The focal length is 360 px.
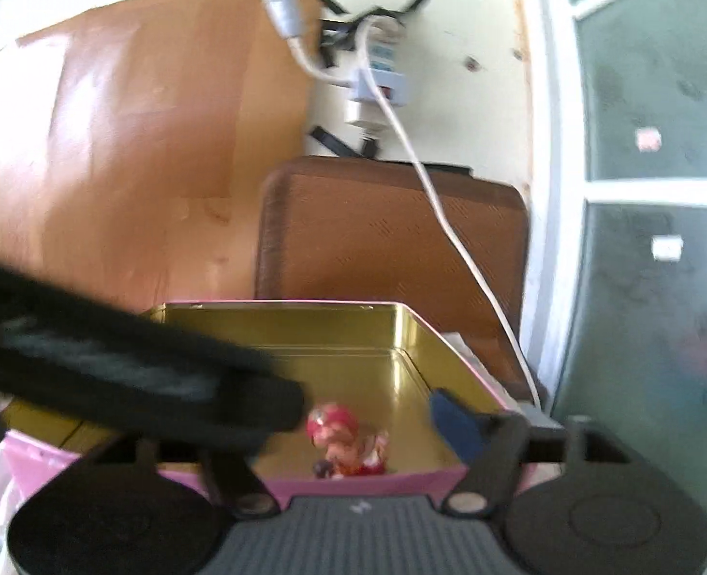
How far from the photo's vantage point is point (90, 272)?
0.426 m

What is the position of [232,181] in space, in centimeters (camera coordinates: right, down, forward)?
(-15.4, -13.7, 42.8)

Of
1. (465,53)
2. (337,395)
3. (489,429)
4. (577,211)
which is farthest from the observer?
(465,53)

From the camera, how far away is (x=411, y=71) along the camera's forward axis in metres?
0.437

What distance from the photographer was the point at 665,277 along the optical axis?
0.250 meters

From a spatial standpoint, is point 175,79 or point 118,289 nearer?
point 175,79

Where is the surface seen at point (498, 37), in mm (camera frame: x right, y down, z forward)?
(226, -405, 438)

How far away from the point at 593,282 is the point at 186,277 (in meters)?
0.524

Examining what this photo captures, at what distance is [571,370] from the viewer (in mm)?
403

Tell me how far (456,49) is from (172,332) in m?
0.556

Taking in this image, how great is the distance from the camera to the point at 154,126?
39.4cm

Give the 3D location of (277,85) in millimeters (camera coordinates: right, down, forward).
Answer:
(-98, -261, 405)

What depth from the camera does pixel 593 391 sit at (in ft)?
1.160

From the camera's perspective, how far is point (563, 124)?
0.386 metres

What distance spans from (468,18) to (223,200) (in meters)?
0.467

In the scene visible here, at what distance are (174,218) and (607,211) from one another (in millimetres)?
540

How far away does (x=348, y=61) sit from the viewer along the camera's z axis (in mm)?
418

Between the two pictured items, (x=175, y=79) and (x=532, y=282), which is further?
(x=532, y=282)

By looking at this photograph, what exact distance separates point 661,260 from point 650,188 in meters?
0.075

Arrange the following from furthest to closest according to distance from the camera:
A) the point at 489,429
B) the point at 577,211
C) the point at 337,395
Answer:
the point at 577,211 > the point at 337,395 > the point at 489,429

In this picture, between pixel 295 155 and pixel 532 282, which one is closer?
pixel 295 155

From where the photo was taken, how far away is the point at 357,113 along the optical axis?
15.96 inches

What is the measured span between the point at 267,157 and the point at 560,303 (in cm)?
41.9
